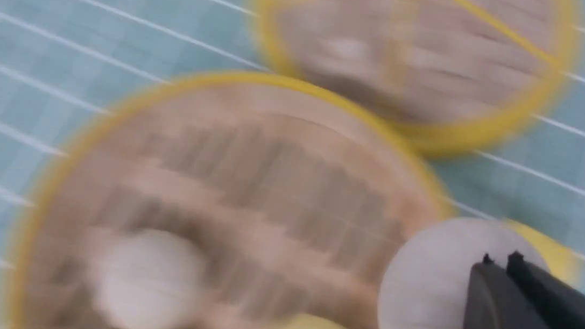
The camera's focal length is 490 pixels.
Which is at a greater distance from the camera, the spot at <33, 148> or the spot at <544, 280>?

The spot at <33, 148> is further.

How far is the spot at <563, 206> located from the spot at <33, 148>?

32.5 cm or so.

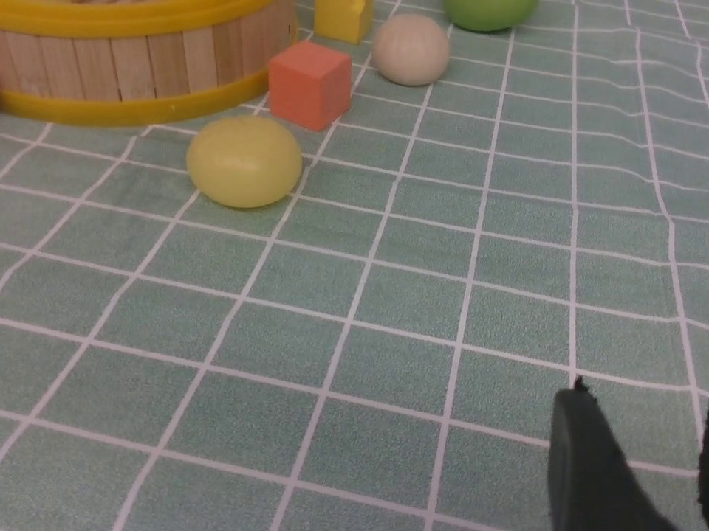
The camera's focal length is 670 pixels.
Which is at a greater distance from the camera, the spot at <565, 212> or the spot at <36, 461>?

The spot at <565, 212> is further.

How far is the spot at <597, 296> located from the spot at <359, 54>?

26.8 cm or so.

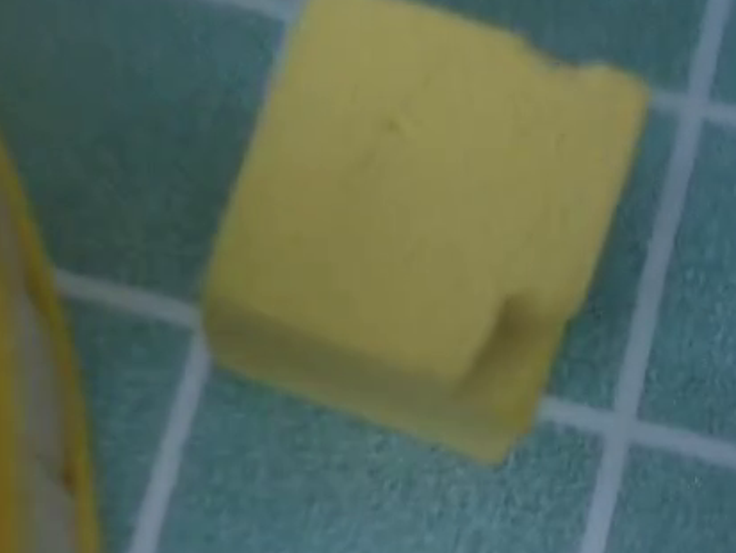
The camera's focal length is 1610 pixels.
Which is at a greater distance from the camera, the spot at <400, 18> or the spot at <79, 189>?

The spot at <79, 189> is further.

How far is the spot at <79, 57> located from the spot at <400, 18>?

5.2 cm or so.

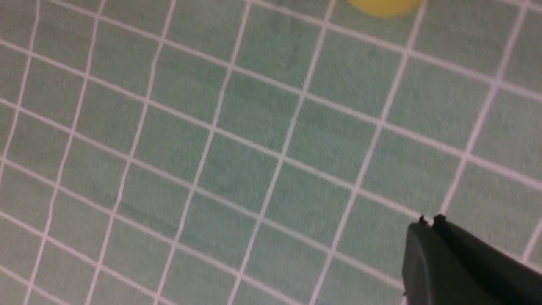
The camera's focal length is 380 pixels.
Which is at a greater distance from the camera, the spot at <109, 250> or the spot at <391, 165>?

The spot at <109, 250> is further.

How far is the spot at <449, 268> located from the spot at <71, 15>?

28.8 cm or so.

